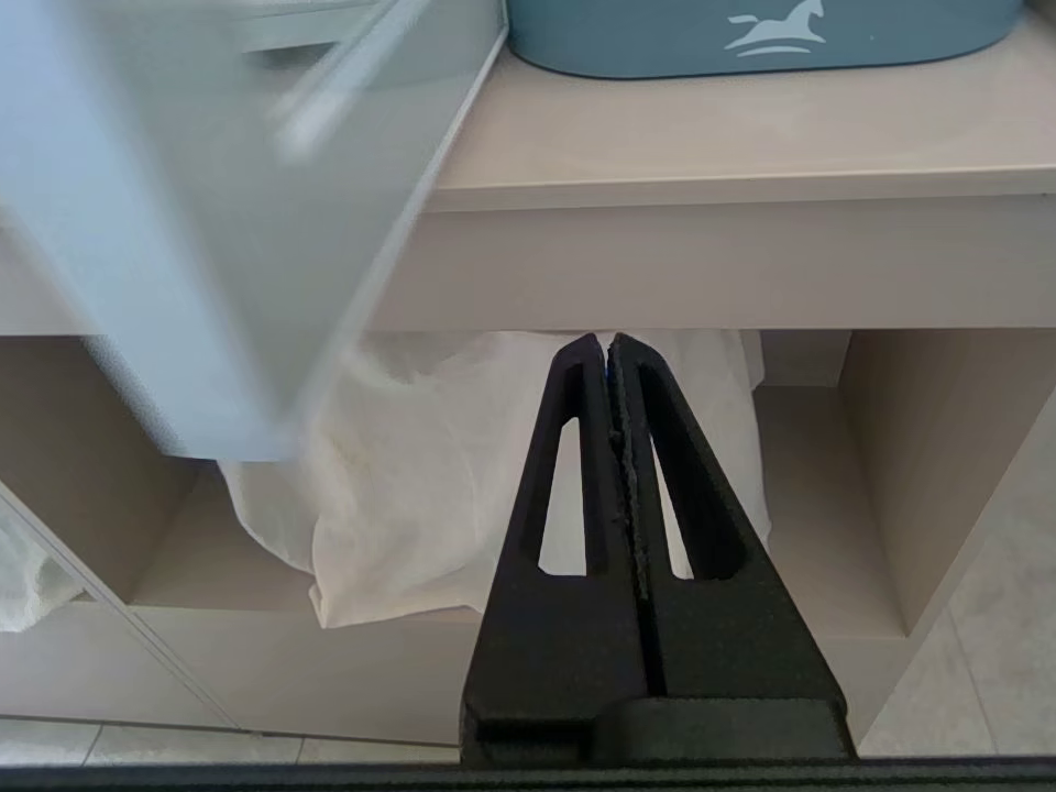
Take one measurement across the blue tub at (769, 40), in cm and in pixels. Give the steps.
Actual size ≈ 30.1 cm
Opposite edges: (507, 40), (1000, 40)
Apparent size = 1000 − 507 = 493 px
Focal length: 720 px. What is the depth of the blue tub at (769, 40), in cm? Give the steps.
Depth = focal length × actual size / apparent size = 720 × 30.1 / 493 = 44.0 cm
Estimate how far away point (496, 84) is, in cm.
44.9
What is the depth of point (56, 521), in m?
0.686
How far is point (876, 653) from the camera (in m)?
0.713
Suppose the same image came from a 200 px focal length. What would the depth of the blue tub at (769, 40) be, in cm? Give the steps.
Depth = focal length × actual size / apparent size = 200 × 30.1 / 493 = 12.2 cm
